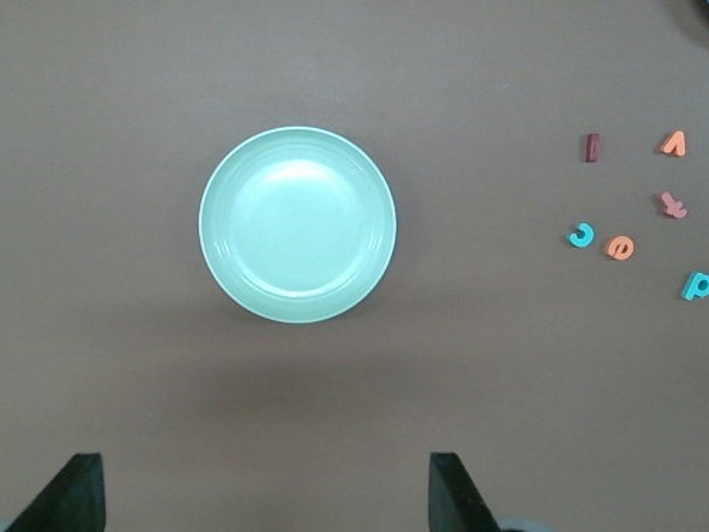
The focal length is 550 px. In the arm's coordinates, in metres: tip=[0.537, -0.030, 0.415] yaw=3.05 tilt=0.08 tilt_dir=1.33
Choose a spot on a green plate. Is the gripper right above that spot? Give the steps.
Green plate: pixel (296, 225)
Spot straight below the gripper: (297, 248)
Error right in the image ≈ -0.001 m
Error up in the image ≈ 0.025 m
Image right, in the arm's axes = (cos(yaw), sin(yaw)) = (cos(3.05), sin(3.05)) = (-0.996, 0.091)
Image up, in the arm's axes = (-sin(yaw), cos(yaw)) = (-0.091, -0.996)
Move = error right × image right + error up × image up = -0.001 × (-0.996, 0.091) + 0.025 × (-0.091, -0.996) = (-0.001, -0.025) m
New position = tip + move = (0.537, -0.030) + (-0.001, -0.025) = (0.536, -0.055) m
Length of the move = √((-0.001)² + (-0.025)²) = 0.025 m
Lined up (within 0.02 m)? 0.025 ≥ 0.02, so no
